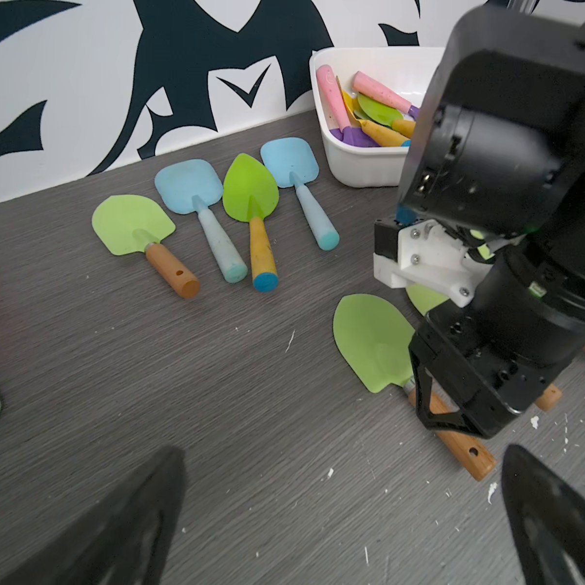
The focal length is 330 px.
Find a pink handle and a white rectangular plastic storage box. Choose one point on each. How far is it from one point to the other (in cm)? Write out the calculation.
Pink handle: at (324, 74), depth ≈ 48.7 cm
White rectangular plastic storage box: at (402, 68), depth ≈ 54.4 cm
Gap across the image ≈ 13.5 cm
Depth gap = 54.4 - 48.7 = 5.7 cm
Straight-line distance = √(gap across the image² + depth gap²) = √(13.5² + 5.7²) = 14.7 cm
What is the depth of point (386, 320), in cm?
34.4
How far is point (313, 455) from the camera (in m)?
0.276
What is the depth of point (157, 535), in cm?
8.4
